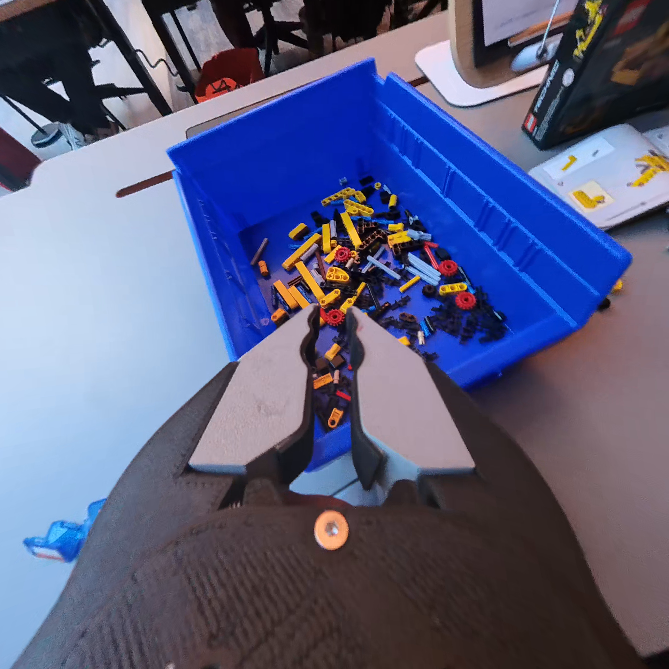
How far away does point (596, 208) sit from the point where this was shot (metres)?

It's roughly 0.262 metres from the lens.

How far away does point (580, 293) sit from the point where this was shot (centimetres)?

About 17.3 centimetres.

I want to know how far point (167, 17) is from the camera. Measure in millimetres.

It's about 2089 millimetres away.

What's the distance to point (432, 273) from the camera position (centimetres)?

Somewhere near 26.9 centimetres.

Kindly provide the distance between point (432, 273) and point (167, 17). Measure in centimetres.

About 322.5 centimetres, straight-line.

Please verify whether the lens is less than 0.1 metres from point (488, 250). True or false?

False

